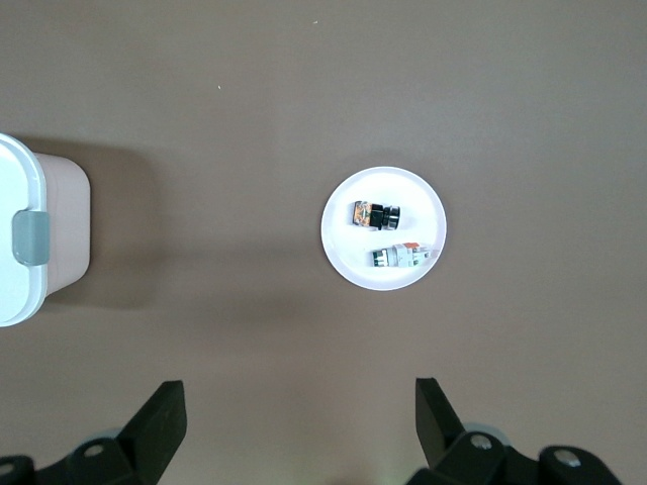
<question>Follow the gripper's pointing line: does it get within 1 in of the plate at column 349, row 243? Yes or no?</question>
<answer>no</answer>
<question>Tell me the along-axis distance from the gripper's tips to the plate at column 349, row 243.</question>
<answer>43.9 cm.</answer>
